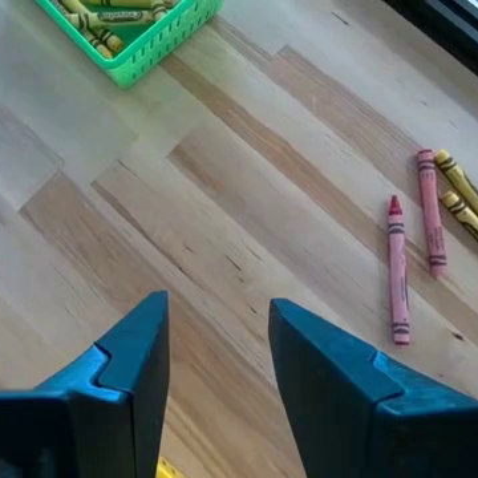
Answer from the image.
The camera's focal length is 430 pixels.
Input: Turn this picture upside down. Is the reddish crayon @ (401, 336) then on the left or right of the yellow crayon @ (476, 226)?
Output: Right.
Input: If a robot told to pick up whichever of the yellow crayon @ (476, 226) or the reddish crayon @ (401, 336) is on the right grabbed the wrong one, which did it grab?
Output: The reddish crayon.
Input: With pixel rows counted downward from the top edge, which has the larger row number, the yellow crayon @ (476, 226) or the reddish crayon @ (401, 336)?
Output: The reddish crayon.
